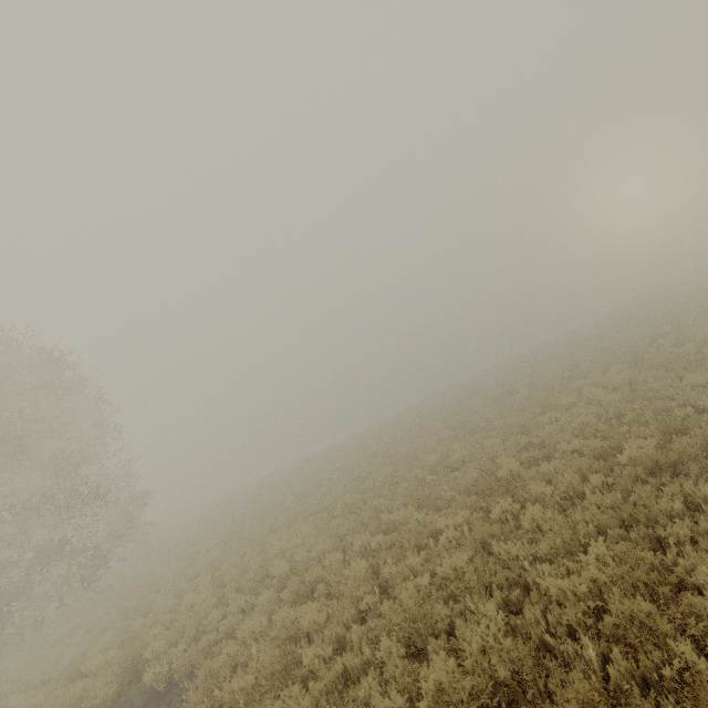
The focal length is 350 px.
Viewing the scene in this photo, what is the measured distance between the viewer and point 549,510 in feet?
22.0

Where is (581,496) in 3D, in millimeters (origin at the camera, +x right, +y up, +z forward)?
(4804, -3004, 7480)

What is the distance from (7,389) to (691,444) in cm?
2650

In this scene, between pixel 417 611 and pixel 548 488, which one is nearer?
pixel 417 611

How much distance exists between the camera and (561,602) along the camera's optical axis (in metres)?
4.95

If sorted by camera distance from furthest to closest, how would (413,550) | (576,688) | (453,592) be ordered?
(413,550) → (453,592) → (576,688)

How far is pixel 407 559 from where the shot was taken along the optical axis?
7895 millimetres

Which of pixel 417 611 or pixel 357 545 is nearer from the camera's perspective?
pixel 417 611

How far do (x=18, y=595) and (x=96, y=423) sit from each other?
10.3 m

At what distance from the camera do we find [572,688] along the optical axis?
3.53m

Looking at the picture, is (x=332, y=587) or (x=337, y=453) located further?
(x=337, y=453)

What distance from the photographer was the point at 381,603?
723cm

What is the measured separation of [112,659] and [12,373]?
616 inches

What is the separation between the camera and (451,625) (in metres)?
5.50

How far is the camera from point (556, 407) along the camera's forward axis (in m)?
13.6

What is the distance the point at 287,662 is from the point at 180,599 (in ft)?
30.0

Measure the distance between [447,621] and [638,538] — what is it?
312 centimetres

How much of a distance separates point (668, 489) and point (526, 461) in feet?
13.8

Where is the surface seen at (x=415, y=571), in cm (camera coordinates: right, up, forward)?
(127, -450, 732)

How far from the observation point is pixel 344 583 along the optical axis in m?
7.98

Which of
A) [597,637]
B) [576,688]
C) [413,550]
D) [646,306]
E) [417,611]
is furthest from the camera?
[646,306]
